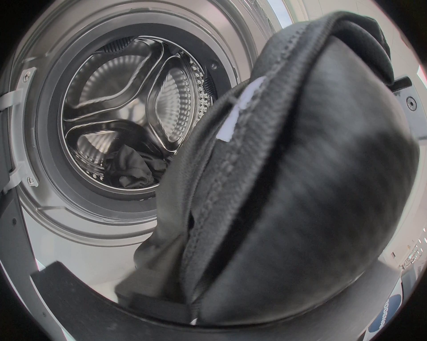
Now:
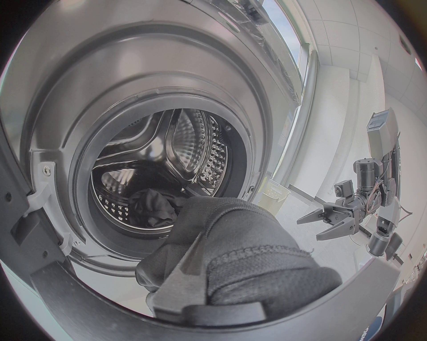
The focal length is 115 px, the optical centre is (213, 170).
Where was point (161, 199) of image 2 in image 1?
[137, 156]
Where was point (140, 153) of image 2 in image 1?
[121, 115]
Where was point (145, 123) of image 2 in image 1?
[128, 80]
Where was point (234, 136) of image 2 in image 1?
[219, 77]
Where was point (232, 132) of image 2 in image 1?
[218, 72]
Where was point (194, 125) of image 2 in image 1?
[180, 91]
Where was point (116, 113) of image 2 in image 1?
moved
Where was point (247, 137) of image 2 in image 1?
[235, 78]
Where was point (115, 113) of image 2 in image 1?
moved
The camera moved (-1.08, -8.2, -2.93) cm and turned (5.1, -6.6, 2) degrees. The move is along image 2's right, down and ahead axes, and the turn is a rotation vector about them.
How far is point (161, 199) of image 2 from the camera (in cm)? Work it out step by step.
Same point in image 1: (137, 156)
Lens distortion: too large to triangulate
Estimated depth ≈ 29.2 cm
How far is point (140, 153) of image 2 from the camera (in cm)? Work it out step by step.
Same point in image 1: (121, 115)
Lens distortion: too large to triangulate
Estimated depth ≈ 34.5 cm
